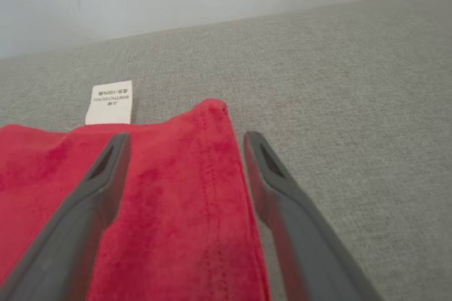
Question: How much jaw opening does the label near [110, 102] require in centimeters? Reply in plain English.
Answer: A gripper closing on the label near [110, 102] needs an opening of about 2.8cm.

